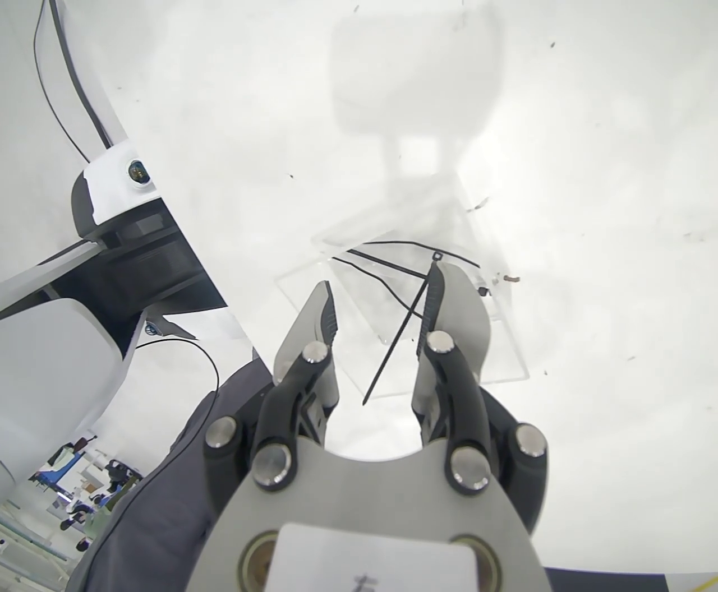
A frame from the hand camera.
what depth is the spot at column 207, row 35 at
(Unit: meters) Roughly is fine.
0.12 meters.
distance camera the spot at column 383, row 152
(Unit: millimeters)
127 millimeters.
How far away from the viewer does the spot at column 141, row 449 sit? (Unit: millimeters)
2881 millimeters.
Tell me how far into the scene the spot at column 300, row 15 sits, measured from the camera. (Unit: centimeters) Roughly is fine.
11 centimeters.
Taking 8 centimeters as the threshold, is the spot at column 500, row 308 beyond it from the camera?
Yep.
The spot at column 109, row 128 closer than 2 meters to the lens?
Yep.
